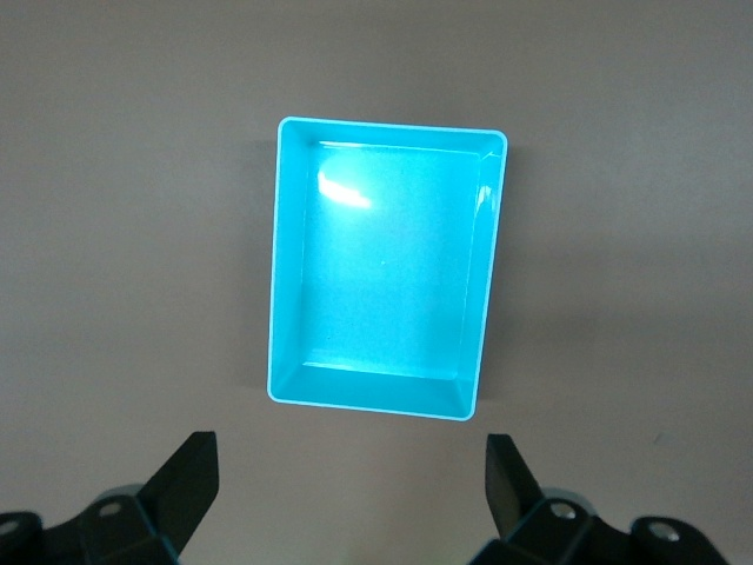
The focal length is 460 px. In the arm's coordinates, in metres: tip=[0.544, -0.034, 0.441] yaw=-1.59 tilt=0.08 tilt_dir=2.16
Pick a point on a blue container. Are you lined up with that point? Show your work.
Blue container: pixel (382, 283)
Where the gripper would land: (393, 290)
Offset right in the image ≈ -0.014 m
Offset up in the image ≈ 0.010 m
Image right, in the arm's axes = (cos(yaw), sin(yaw)) = (cos(-1.59), sin(-1.59)) = (-0.019, -1.000)
Image up, in the arm's axes = (-sin(yaw), cos(yaw)) = (1.000, -0.019)
Move = offset right × image right + offset up × image up = -0.014 × (-0.019, -1.000) + 0.010 × (1.000, -0.019) = (0.010, 0.014) m
Target = tip + move = (0.544, -0.034) + (0.010, 0.014) = (0.554, -0.020) m
Distance to move = √(0.010² + 0.014²) = 0.017 m
Lined up (within 0.02 m)? 0.017 < 0.02, so yes
